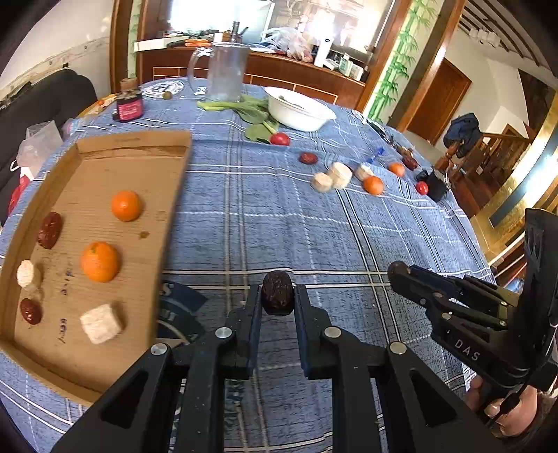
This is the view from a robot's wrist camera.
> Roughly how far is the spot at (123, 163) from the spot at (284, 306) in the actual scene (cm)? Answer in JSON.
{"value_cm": 28.5}
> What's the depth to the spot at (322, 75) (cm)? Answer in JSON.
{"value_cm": 73.7}
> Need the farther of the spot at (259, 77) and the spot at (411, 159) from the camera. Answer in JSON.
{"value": "spot at (259, 77)"}
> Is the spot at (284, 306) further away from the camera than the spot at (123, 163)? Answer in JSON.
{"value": false}
